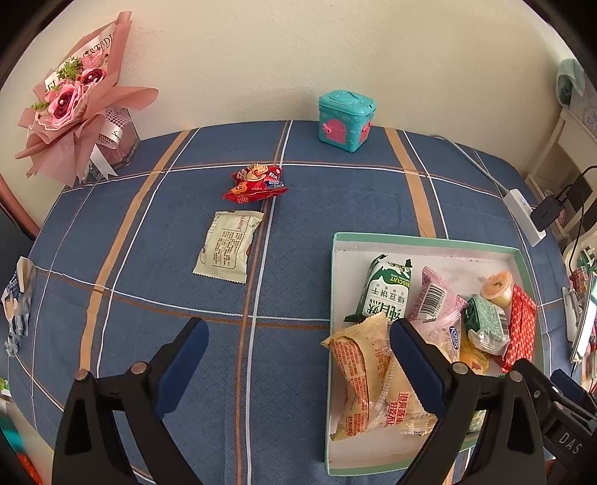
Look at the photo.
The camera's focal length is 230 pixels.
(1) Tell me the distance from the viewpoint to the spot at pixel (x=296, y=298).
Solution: About 22.7 centimeters.
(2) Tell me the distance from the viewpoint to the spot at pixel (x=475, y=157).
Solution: About 36.8 centimeters.
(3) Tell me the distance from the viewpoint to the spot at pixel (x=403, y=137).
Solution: About 37.9 centimeters.
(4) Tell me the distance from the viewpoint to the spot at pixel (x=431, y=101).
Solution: About 32.8 centimeters.
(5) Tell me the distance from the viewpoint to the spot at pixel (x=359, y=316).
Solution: About 19.5 centimeters.
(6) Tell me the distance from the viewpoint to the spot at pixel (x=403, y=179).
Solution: About 30.7 centimeters.
